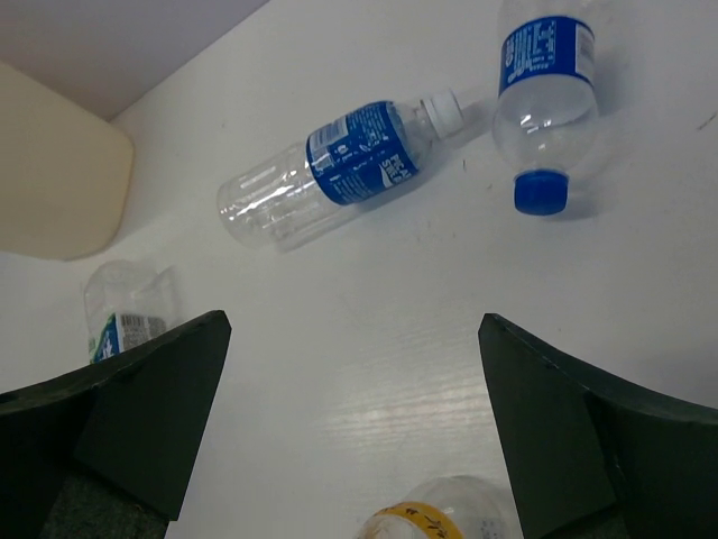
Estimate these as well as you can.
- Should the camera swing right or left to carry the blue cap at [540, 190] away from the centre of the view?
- left
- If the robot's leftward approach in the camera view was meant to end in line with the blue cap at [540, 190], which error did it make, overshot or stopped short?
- overshot
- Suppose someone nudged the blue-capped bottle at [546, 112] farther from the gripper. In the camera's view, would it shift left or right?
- right
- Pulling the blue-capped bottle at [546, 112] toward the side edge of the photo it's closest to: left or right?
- right
